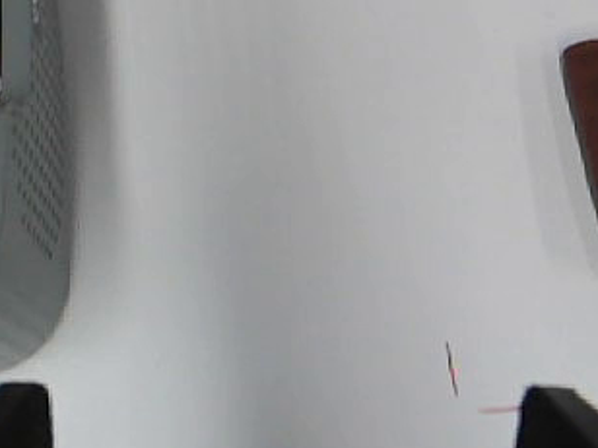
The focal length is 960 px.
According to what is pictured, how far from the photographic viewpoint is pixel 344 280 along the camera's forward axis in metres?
0.504

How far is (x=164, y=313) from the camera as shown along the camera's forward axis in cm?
49.4

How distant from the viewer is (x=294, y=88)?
1.739 feet

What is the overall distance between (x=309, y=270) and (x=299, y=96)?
0.325ft

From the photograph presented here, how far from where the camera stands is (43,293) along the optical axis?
1.383 ft

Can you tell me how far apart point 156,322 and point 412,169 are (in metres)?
0.160

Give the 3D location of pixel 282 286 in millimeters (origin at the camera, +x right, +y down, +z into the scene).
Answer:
(-9, 33, 501)

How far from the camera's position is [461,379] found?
0.494 meters

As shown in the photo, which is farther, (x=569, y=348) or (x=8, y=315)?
(x=569, y=348)

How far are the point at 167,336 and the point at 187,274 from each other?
0.034m

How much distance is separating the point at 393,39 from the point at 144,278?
7.60 inches

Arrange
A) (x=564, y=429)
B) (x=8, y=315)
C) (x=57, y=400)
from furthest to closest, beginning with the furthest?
1. (x=57, y=400)
2. (x=8, y=315)
3. (x=564, y=429)

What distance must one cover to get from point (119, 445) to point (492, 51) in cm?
29.4

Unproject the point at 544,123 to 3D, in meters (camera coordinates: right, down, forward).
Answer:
(0.136, -0.056, 0.533)

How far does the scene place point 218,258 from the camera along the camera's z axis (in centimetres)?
50.3

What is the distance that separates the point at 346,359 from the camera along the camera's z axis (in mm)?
494

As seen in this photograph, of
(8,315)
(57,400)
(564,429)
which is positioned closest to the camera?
(564,429)

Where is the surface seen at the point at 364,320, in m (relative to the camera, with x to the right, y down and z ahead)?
(0.034, 0.050, 0.499)

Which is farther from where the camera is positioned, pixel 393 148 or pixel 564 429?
pixel 393 148

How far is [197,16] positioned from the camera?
1.764 feet

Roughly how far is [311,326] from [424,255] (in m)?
0.072

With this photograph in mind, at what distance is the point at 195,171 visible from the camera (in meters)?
0.515

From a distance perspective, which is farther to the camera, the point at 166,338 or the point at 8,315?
the point at 166,338
